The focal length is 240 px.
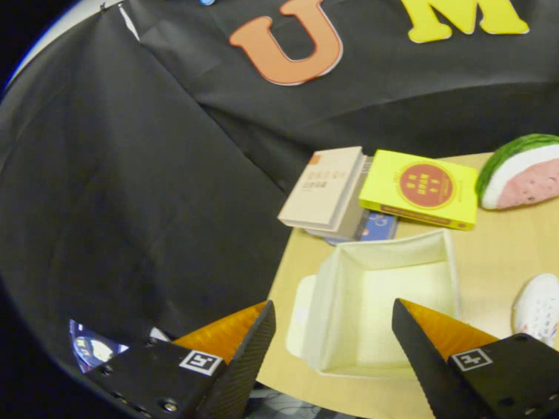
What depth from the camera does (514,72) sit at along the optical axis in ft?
0.903

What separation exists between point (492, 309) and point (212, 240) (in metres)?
0.915

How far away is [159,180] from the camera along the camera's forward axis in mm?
783

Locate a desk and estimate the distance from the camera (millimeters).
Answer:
(524, 239), 284 millimeters

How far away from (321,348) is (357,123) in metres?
0.690

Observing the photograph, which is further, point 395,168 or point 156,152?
point 156,152

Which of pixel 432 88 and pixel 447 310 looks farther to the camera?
pixel 432 88

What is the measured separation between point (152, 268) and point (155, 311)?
22.6cm

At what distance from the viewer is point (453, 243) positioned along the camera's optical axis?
40.5cm

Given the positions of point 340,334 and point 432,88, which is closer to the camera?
point 340,334

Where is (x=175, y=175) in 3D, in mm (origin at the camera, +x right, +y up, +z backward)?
(-392, 133, -810)

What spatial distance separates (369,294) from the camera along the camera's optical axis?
17.83 inches

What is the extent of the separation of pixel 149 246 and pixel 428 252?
875 millimetres

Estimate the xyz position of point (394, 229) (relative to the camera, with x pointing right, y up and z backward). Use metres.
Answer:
(0.265, -0.055, -0.511)

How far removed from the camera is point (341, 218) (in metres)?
0.524

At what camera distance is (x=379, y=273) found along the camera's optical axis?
47.0 cm

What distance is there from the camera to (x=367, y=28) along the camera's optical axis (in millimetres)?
399

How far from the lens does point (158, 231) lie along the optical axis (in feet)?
2.626
